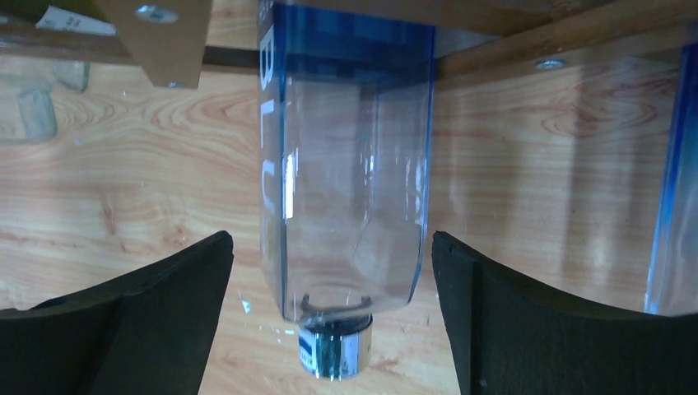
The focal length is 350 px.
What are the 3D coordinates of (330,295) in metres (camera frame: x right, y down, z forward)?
(-0.006, 0.037, 0.131)

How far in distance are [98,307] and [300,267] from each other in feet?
0.217

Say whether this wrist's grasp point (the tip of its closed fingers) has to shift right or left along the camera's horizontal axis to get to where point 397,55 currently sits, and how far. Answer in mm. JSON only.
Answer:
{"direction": "right", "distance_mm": 25}

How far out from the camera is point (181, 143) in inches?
11.12

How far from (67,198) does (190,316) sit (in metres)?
0.339

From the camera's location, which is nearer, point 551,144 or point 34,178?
point 551,144

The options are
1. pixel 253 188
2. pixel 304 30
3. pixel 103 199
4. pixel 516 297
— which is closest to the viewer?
pixel 516 297

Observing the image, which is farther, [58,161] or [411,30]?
[58,161]

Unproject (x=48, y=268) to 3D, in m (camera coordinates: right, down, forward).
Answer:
(-0.327, 0.080, 0.385)

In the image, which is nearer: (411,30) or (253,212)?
(411,30)

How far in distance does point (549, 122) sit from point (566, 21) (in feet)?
0.324

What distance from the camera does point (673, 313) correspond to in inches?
4.34

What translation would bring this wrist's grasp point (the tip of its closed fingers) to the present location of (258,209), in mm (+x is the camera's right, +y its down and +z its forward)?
(-58, -9, 111)

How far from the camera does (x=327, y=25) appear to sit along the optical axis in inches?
4.60

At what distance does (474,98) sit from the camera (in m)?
0.192

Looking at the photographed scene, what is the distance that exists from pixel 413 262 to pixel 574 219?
4.01 inches

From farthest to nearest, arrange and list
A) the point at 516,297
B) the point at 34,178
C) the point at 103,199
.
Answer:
the point at 34,178 → the point at 103,199 → the point at 516,297

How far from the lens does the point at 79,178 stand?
34.2cm

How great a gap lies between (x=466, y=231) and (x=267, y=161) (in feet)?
0.403

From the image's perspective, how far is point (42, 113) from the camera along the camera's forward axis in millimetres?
352

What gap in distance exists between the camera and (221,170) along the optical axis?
26.9cm

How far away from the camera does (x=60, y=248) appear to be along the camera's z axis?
370 millimetres

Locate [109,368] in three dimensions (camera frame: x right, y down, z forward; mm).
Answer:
(-49, 36, 72)

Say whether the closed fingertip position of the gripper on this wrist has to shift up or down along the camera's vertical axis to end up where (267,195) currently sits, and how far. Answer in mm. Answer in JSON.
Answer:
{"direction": "up", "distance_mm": 20}

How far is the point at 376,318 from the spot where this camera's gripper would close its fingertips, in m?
0.107

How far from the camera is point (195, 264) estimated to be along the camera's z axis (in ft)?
0.370

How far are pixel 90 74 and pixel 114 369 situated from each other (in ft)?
1.101
